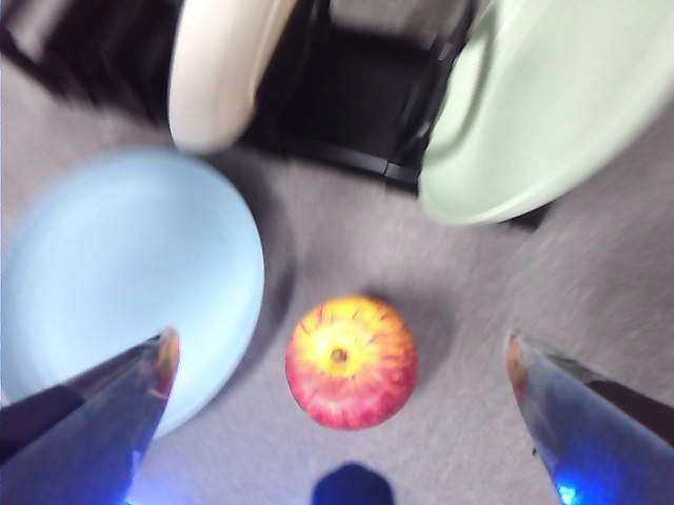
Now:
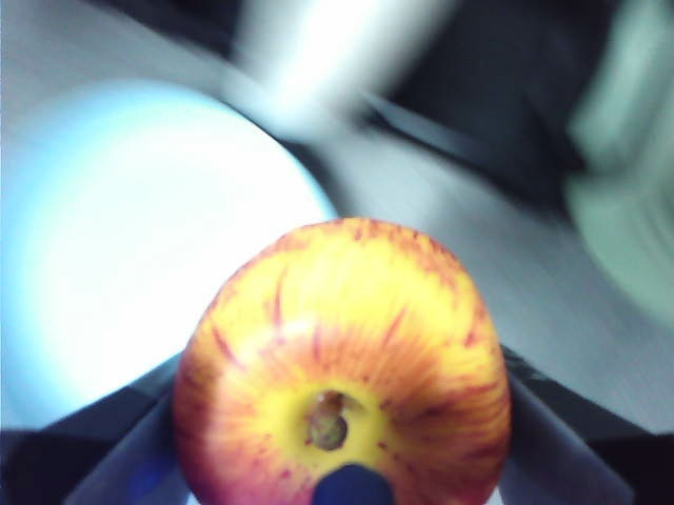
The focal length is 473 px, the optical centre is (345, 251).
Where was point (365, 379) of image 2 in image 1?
moved
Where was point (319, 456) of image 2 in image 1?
moved
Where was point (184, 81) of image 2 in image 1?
[151, 145]
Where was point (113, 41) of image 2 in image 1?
[101, 127]
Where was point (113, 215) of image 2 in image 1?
[102, 244]
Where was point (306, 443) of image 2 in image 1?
moved
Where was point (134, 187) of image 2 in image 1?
[117, 223]
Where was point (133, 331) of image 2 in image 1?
[117, 327]
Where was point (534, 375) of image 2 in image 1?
on the gripper
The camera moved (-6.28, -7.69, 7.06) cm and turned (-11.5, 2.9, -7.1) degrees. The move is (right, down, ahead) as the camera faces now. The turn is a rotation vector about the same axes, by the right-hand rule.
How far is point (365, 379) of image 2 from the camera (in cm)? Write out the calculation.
Same point in image 1: it moved, so can't triangulate
Depth by eye ≈ 7.4 cm
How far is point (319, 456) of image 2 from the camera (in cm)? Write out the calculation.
Same point in image 1: it moved, so can't triangulate
Depth by eye ≈ 7.8 cm
